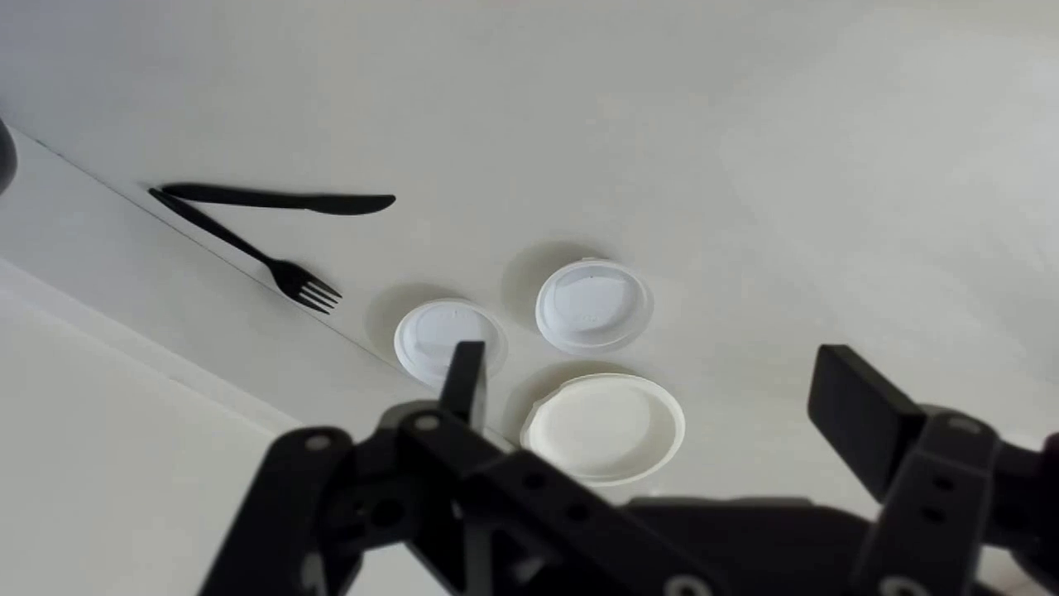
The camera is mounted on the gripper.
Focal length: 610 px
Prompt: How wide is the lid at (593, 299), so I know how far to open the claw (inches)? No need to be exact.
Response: 4 inches

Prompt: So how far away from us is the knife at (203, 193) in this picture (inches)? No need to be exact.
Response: 17 inches

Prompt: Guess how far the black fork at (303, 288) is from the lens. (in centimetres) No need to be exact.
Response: 47 centimetres

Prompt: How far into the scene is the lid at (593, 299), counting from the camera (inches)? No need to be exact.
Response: 19 inches

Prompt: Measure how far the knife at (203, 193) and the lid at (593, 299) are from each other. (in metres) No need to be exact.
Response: 0.30 metres

